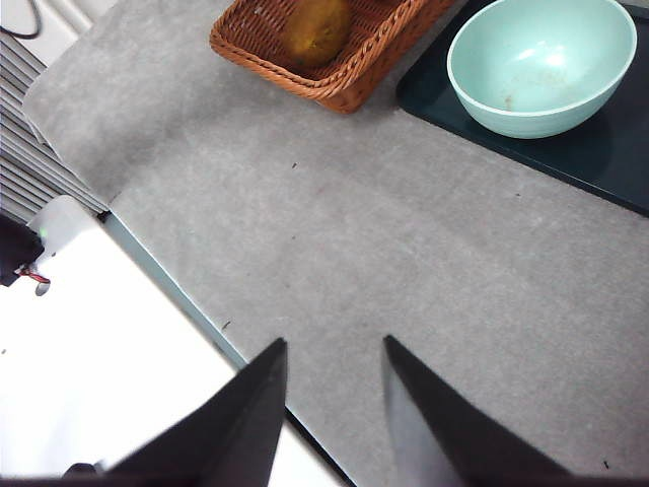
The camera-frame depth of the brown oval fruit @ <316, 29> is 42 centimetres.
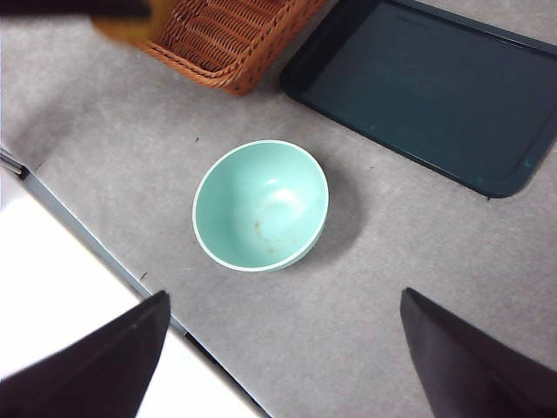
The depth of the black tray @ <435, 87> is 39 centimetres.
